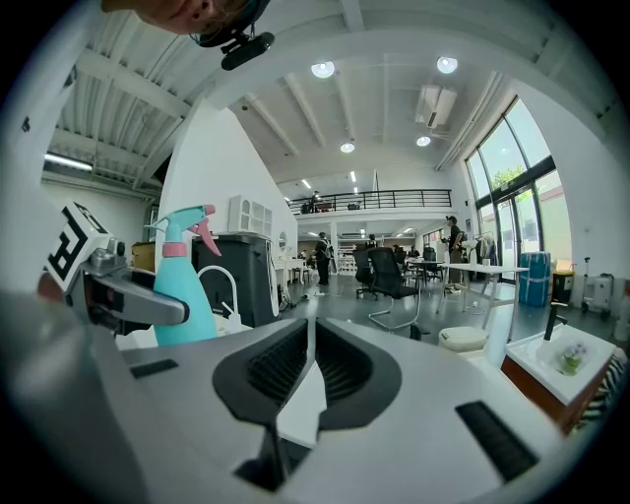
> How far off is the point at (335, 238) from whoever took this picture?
5.61 m.
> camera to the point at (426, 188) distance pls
4.63 m.
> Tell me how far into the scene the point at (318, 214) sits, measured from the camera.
5.91 m.
